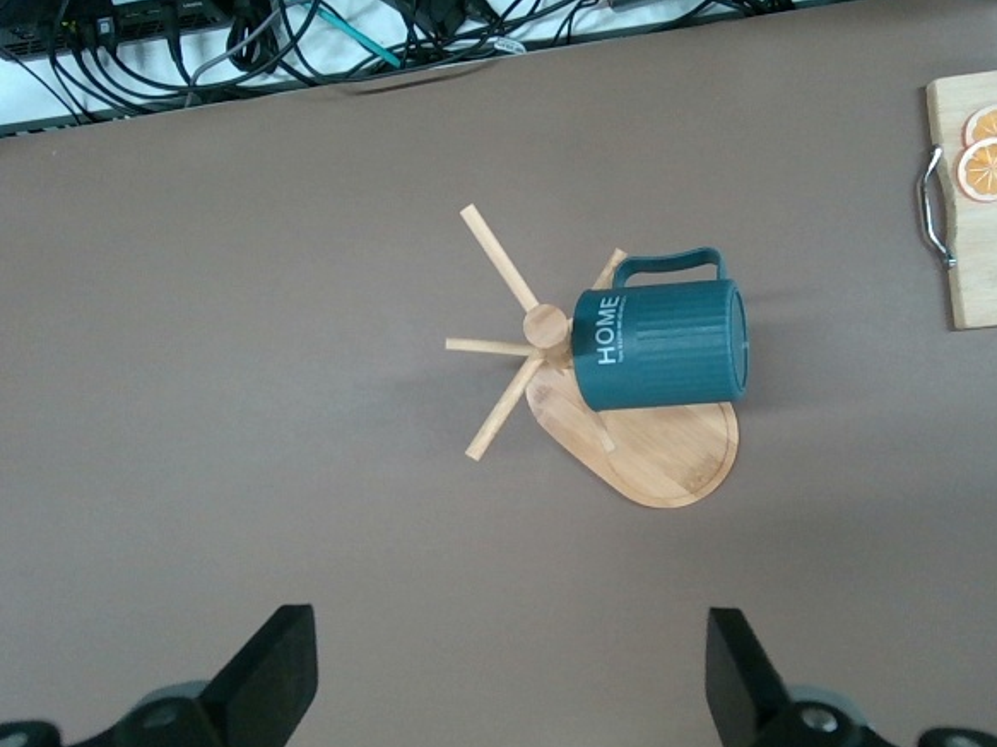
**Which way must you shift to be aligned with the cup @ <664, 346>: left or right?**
right

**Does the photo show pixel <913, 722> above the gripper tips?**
no

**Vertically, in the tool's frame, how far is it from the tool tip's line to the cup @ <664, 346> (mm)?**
72 mm up

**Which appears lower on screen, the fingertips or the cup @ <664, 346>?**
the fingertips

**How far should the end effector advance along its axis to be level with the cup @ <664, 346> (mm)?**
236 mm

